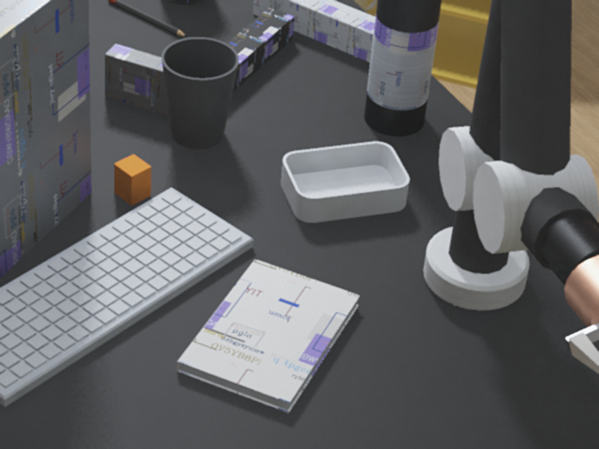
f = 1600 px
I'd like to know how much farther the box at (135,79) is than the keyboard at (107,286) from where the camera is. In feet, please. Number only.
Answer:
0.9
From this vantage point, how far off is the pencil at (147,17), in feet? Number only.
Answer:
7.0
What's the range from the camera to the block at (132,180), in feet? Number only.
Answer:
6.0
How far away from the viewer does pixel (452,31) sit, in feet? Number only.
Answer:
11.9
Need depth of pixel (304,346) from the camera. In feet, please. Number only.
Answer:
5.4
